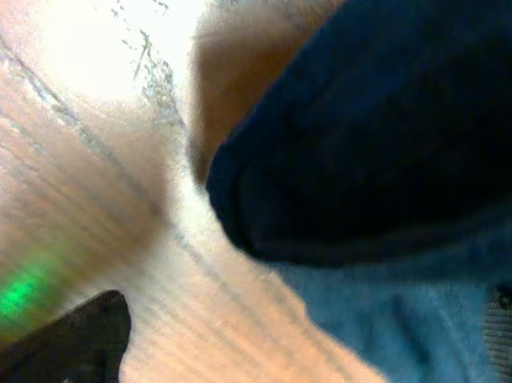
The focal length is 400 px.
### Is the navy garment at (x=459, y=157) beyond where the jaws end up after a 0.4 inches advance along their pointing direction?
Yes

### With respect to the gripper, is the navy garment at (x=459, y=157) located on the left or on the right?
right

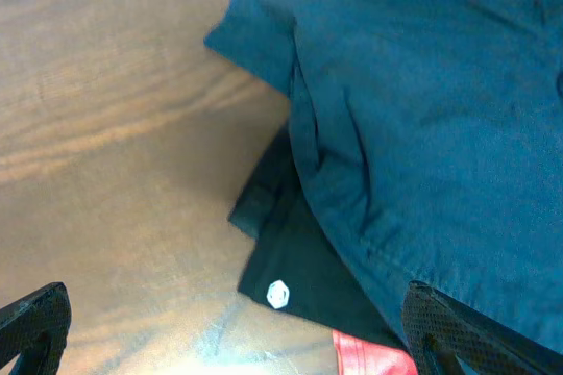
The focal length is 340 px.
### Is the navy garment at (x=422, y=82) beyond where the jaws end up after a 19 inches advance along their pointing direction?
No

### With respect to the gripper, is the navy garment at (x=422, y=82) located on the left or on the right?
right

